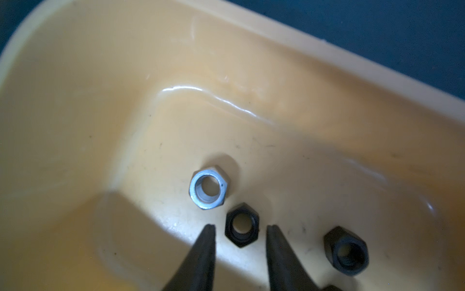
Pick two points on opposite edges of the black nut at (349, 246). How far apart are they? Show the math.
Physical span ≈ 2.2 cm
Edges: (332, 264), (359, 237)
Span in the image = √((359 - 332)² + (264 - 237)²) = 38 px
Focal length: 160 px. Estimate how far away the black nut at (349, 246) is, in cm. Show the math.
Depth = focal length × physical span / span in the image = 160 × 2.2 / 38 = 9.3 cm
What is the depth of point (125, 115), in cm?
10.1
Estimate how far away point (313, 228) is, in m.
0.109
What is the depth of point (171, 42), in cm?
8.4
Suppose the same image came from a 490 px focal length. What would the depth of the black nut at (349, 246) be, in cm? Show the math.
Depth = focal length × physical span / span in the image = 490 × 2.2 / 38 = 28.4 cm
